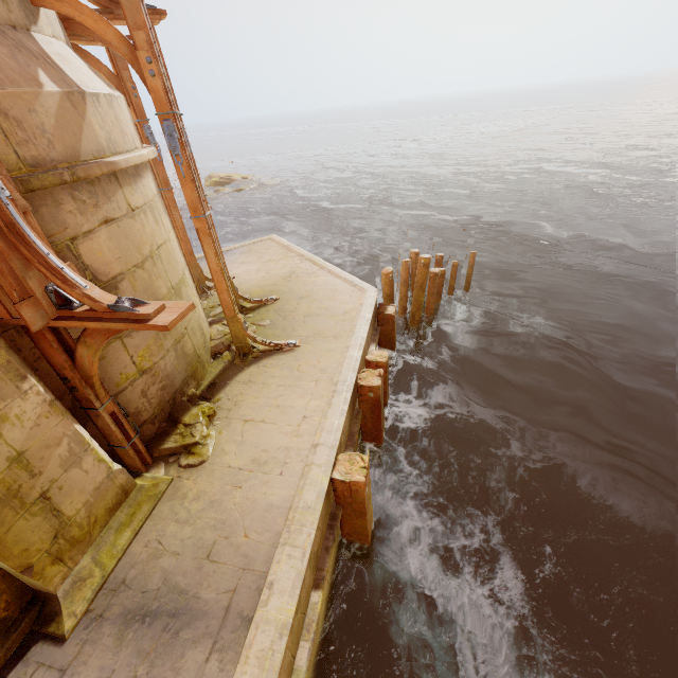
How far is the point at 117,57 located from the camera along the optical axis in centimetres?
594

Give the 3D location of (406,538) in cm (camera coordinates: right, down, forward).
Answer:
(112, 334, 567)

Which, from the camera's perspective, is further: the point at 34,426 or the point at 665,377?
the point at 665,377

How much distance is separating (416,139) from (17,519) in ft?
218

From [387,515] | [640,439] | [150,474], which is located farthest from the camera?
[640,439]

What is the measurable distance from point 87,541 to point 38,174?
11.6ft

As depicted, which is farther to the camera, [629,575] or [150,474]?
[629,575]

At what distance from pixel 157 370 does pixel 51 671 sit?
2971 mm

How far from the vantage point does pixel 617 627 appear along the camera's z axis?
451 cm

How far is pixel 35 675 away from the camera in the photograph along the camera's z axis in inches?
110

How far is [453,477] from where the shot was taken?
6.49 metres

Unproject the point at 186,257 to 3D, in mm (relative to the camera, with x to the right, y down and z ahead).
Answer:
(-3579, -1908, 7980)

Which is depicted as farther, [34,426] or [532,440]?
[532,440]

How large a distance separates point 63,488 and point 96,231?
2635 millimetres

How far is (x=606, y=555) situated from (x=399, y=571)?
10.4 ft

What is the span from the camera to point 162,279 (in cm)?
477

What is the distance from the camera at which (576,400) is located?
772 centimetres

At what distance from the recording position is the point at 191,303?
285 centimetres

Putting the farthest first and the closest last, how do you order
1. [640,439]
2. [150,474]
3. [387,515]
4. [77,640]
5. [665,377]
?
1. [665,377]
2. [640,439]
3. [387,515]
4. [150,474]
5. [77,640]

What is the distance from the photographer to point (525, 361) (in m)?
8.97

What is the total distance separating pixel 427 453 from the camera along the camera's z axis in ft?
22.9

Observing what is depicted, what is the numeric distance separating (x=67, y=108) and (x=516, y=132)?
205 ft

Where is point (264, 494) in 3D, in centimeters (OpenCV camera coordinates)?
(-87, 180, 394)
